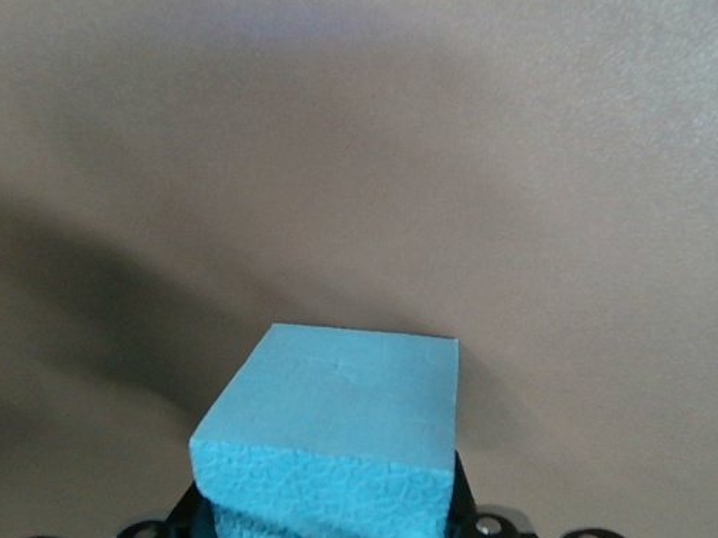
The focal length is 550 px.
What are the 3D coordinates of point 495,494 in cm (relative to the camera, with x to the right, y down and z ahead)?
(4.6, 7.6, 18.2)

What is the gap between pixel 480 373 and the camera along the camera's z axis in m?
0.17

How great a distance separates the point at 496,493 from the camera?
7.16 inches

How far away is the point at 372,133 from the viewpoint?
0.15 m

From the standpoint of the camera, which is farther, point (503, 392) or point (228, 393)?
point (503, 392)

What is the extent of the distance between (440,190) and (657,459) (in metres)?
0.11

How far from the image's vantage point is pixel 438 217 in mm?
154

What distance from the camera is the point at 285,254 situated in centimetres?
16.6

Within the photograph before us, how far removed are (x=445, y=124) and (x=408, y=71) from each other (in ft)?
0.05

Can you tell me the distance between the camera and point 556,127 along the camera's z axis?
0.460 ft

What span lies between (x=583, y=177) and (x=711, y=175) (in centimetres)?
3.1

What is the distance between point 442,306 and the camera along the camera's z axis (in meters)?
0.16

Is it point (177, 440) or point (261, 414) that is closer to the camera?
point (261, 414)

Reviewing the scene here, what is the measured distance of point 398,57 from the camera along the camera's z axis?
0.466 feet

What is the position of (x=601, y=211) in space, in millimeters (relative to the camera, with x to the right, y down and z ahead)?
(65, -15, 145)

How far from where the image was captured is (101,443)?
8.13 inches

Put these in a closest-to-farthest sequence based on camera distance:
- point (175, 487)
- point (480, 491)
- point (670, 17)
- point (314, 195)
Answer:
point (670, 17) < point (314, 195) < point (480, 491) < point (175, 487)

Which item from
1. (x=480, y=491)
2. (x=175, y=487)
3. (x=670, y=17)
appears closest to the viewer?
(x=670, y=17)

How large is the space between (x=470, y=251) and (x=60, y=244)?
131 mm

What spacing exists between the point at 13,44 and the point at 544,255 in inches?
6.42

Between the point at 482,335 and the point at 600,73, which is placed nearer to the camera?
the point at 600,73

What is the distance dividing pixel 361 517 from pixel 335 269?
0.07 meters

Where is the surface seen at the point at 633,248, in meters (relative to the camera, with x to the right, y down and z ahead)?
(0.074, -0.006, 0.147)
